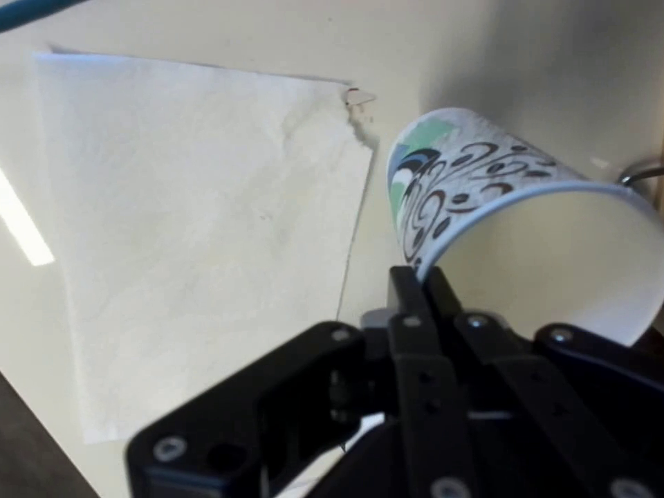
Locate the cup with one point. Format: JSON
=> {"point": [484, 167]}
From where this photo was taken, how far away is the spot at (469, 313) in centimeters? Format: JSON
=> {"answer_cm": 13.3}
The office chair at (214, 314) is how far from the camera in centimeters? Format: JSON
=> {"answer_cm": null}
